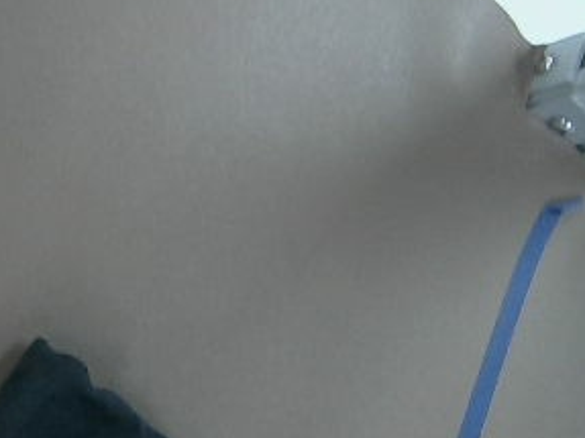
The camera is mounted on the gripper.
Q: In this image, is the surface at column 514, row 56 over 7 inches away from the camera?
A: Yes.
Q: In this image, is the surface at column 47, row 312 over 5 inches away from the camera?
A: Yes.
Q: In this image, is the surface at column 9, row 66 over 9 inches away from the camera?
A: Yes.
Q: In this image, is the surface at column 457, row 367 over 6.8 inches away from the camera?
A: Yes.
